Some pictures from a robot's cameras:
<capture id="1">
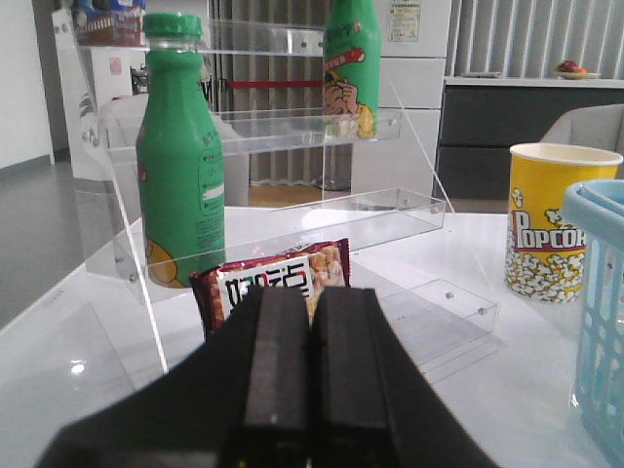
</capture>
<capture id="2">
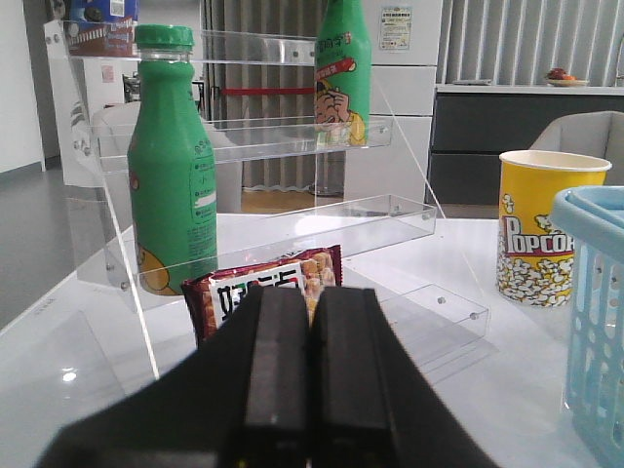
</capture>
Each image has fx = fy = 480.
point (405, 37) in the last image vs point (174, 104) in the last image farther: point (405, 37) in the last image
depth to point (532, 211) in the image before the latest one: 56.1 centimetres
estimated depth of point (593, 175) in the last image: 53.1 centimetres
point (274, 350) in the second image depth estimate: 8.5 centimetres
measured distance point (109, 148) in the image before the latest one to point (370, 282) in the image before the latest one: 37.4 centimetres
